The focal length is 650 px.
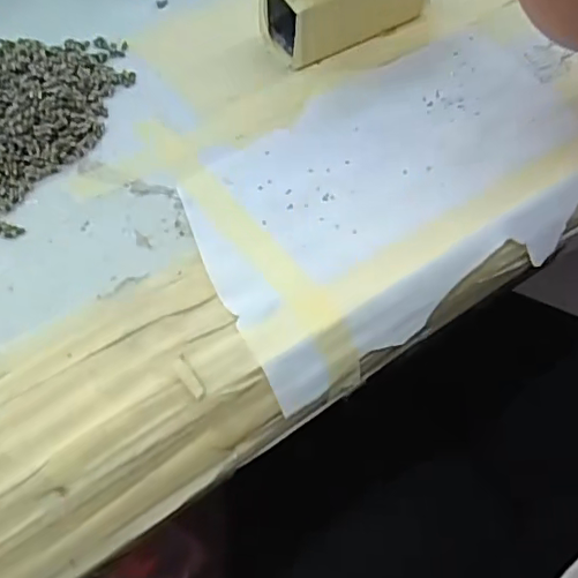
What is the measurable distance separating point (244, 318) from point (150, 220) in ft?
0.212

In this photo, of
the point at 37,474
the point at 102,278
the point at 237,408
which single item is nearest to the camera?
the point at 37,474

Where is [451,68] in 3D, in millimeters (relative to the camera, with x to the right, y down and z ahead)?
(78, -106, 324)

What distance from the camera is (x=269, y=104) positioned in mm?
305

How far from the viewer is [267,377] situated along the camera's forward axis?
233 mm

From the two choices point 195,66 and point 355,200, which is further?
point 195,66

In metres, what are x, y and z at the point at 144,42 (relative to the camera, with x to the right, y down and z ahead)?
(-0.074, -0.126, 0.336)

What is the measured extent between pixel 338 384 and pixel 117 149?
143 millimetres

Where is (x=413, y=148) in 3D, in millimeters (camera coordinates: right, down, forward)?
(54, -61, 291)

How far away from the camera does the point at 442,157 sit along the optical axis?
0.950 feet

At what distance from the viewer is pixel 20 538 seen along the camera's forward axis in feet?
0.657

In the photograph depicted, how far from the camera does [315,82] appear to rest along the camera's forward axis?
1.030ft

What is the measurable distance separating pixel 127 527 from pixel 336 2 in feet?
0.797

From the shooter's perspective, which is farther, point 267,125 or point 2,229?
point 267,125

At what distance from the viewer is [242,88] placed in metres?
0.311

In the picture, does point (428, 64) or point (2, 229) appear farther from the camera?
point (428, 64)

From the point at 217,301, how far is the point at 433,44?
0.596 feet

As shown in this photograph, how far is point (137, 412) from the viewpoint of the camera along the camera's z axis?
217 millimetres

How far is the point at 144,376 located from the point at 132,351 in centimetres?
1.1

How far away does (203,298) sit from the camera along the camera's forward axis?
24.6 centimetres

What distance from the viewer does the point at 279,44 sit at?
1.086 ft

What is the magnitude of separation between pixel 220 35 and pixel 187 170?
3.71 inches

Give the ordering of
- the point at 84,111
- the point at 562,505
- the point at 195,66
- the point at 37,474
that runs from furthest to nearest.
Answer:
1. the point at 562,505
2. the point at 195,66
3. the point at 84,111
4. the point at 37,474
